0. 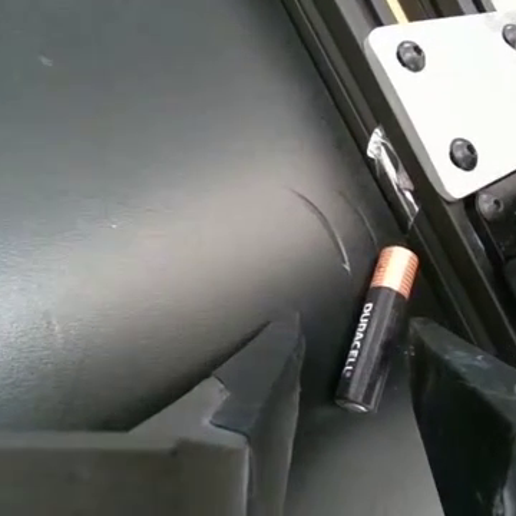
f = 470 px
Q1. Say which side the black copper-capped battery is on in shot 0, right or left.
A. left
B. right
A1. B

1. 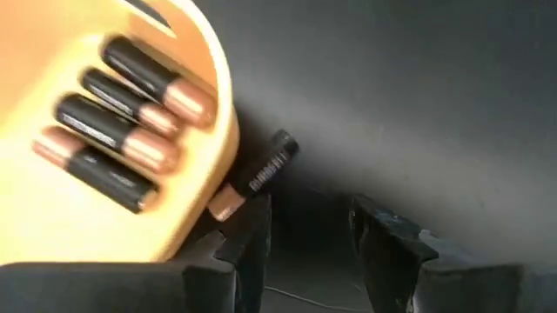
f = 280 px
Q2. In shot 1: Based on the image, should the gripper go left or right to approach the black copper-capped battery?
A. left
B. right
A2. A

